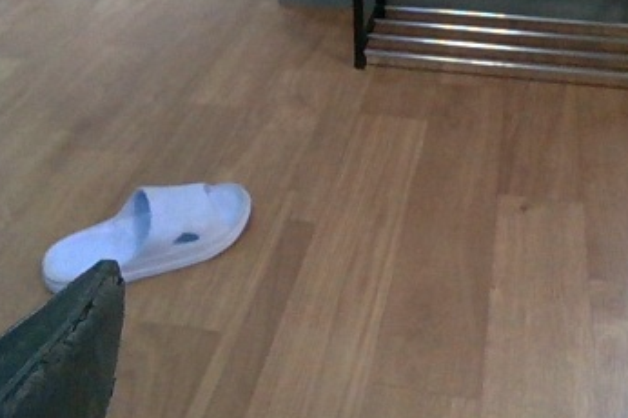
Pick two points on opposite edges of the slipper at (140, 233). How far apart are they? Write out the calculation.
Actual size ≈ 23.9 cm
Edges: (44, 259), (250, 204)
Size in the image = √((250 − 44)² + (259 − 204)²) = 213 px
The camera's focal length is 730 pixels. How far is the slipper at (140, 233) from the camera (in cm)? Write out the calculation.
Depth = focal length × actual size / size in the image = 730 × 23.9 / 213 = 81.9 cm
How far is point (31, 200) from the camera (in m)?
0.92
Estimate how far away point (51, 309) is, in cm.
8.6
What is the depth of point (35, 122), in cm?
106.9
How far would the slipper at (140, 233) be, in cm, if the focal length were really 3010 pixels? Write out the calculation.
Depth = focal length × actual size / size in the image = 3010 × 23.9 / 213 = 337.7 cm
